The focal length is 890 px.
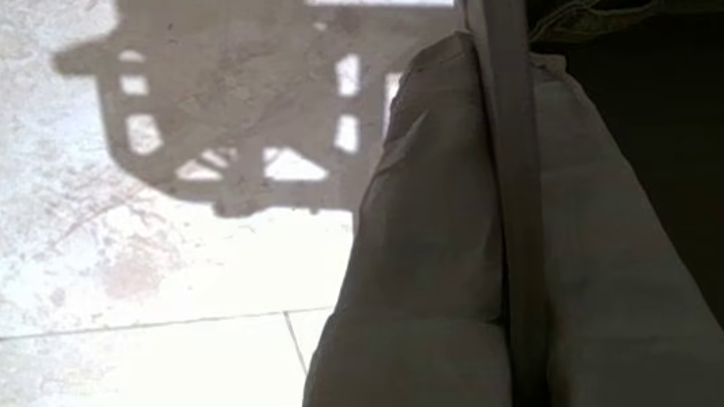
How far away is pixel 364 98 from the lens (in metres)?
0.574

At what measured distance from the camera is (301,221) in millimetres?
650

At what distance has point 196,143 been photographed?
0.605 metres

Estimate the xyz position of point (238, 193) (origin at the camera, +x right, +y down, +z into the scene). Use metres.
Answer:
(-0.088, -0.008, 0.634)

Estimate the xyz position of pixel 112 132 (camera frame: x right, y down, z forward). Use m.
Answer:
(-0.169, -0.049, 0.601)

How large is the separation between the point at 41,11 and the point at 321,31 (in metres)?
0.171

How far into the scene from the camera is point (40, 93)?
0.581m

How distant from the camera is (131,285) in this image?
701 millimetres

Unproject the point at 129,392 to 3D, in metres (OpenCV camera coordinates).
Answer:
(-0.200, 0.160, 0.789)

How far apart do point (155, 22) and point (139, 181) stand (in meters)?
0.132

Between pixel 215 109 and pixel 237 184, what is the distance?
2.53 inches

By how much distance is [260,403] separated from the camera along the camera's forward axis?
79.4 cm

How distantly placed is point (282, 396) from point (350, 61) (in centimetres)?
34.9

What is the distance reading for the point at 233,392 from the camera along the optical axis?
0.786 m

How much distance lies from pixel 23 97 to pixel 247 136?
0.146 meters

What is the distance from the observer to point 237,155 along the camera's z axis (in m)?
0.611

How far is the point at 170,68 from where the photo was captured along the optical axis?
56.6cm

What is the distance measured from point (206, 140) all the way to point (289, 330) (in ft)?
0.650
